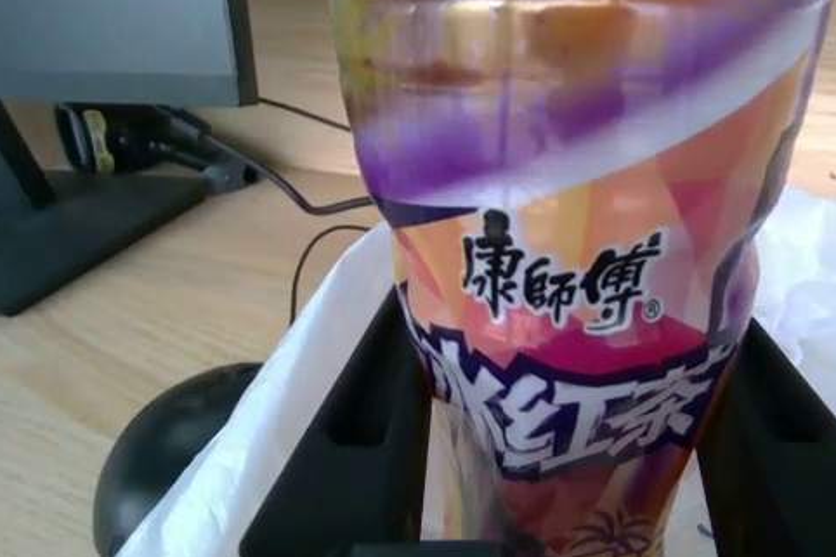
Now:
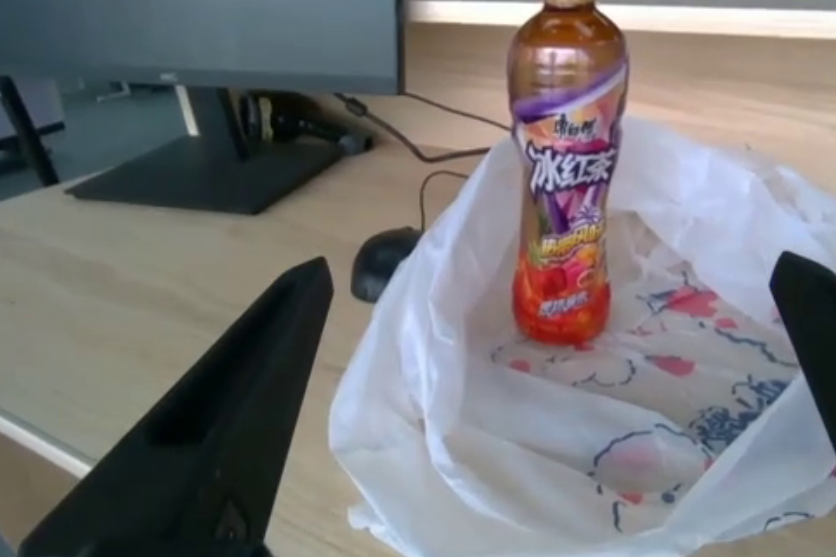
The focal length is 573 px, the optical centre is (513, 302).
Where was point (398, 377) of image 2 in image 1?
out of view
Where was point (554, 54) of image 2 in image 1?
out of view
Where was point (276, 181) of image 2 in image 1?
[75, 248]
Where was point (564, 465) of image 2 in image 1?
out of view
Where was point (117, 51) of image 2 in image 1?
out of view
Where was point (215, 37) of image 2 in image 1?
out of view
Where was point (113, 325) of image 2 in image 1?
out of view
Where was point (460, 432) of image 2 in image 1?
out of view
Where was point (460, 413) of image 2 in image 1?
out of view
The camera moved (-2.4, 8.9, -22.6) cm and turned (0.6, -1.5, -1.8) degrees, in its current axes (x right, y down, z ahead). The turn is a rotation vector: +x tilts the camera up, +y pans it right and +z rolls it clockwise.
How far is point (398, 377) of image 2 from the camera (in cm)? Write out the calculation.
In image 1: out of view, so can't triangulate
Estimated depth ~ 29.5 cm
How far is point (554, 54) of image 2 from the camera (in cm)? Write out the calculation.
In image 1: out of view, so can't triangulate
Estimated depth ~ 28.1 cm
